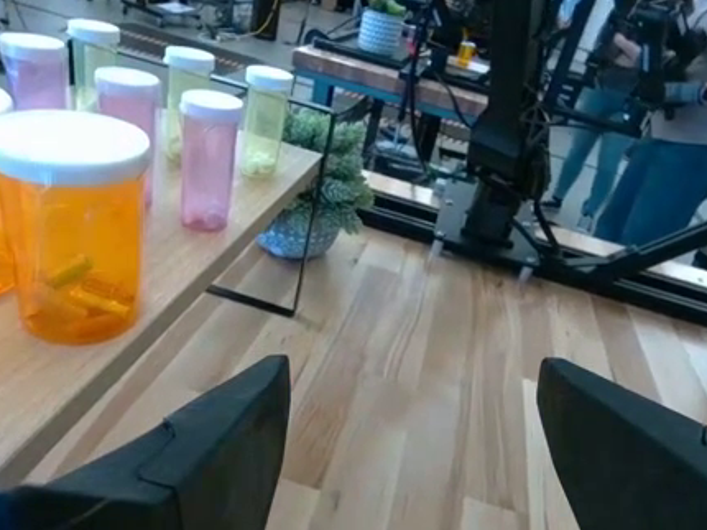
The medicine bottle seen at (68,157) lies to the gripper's left.
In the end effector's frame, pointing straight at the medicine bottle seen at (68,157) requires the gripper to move up.
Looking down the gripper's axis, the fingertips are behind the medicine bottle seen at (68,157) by 54 mm.
